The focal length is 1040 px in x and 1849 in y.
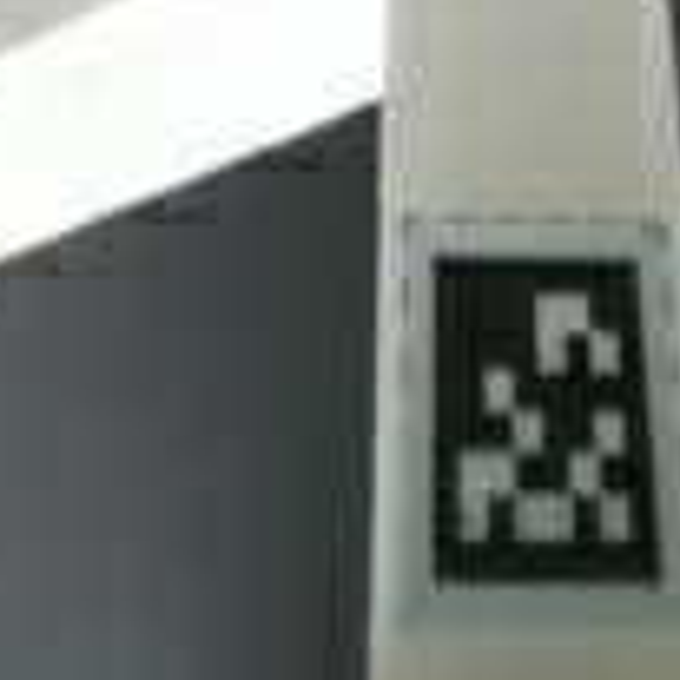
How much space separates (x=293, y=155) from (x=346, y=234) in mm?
20

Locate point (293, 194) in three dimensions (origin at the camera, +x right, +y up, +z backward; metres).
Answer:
(-0.011, 0.020, -0.261)

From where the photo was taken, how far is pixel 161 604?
343mm

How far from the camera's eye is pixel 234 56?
0.200 m

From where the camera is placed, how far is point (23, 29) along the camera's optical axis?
20.3 centimetres

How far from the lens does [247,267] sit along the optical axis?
10.74 inches

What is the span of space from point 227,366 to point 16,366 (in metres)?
0.054

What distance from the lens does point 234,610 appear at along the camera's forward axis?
0.345 meters

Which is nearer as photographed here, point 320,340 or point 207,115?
point 207,115

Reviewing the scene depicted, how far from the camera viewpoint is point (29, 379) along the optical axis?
0.963ft

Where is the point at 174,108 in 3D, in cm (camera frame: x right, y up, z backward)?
(-3.1, 2.5, -20.6)

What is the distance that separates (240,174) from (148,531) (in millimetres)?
92

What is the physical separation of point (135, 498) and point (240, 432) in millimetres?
36

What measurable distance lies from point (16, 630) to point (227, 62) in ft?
0.613

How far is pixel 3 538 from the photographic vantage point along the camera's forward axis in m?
0.327

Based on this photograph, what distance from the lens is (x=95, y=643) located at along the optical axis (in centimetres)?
35.3

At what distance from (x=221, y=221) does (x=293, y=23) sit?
0.245 feet

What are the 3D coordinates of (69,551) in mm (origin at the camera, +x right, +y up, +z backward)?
(-80, -36, -329)

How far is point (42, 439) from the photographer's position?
0.305m

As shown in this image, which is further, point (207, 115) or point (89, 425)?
point (89, 425)
